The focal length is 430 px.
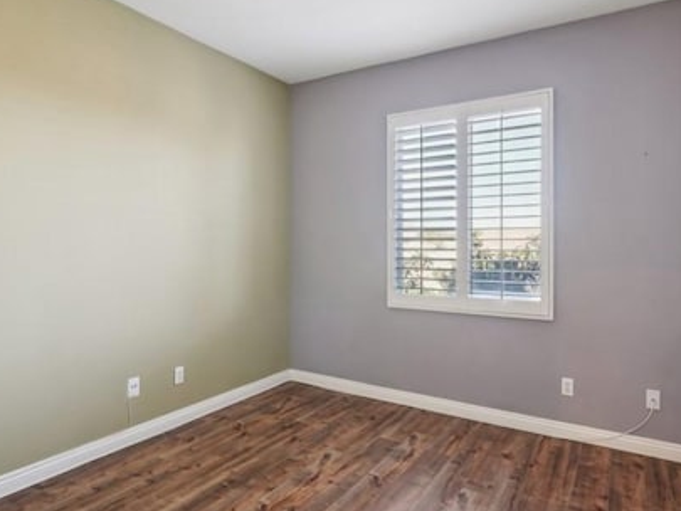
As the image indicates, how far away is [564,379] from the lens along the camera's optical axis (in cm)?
276

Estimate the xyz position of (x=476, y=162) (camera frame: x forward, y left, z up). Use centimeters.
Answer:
(307, -101, 68)

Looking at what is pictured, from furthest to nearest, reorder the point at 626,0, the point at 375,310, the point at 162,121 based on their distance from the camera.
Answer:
the point at 375,310
the point at 162,121
the point at 626,0

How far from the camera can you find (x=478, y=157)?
307cm

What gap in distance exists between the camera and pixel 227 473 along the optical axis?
254 cm

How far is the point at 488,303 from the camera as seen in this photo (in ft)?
10.0

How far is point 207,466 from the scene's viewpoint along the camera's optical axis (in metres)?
2.63

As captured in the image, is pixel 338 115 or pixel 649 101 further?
pixel 338 115

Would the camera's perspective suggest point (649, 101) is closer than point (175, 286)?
Yes

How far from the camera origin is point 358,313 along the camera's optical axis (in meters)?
3.75

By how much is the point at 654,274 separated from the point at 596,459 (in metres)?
1.17

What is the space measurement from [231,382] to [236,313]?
22.0 inches

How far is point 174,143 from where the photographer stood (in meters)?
3.18

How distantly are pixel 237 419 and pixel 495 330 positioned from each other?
201 cm

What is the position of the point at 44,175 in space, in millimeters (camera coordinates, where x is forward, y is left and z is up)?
(2533, 1601, 439)

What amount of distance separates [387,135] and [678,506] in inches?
119

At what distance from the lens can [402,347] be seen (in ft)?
11.5

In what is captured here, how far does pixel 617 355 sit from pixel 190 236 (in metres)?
3.04

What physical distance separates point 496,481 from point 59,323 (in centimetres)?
261

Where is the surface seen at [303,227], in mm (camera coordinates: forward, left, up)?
(4096, 321, 261)

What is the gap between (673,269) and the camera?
7.87 ft

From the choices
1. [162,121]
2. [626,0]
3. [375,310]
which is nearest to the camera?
[626,0]

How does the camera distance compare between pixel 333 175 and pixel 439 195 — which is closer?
pixel 439 195
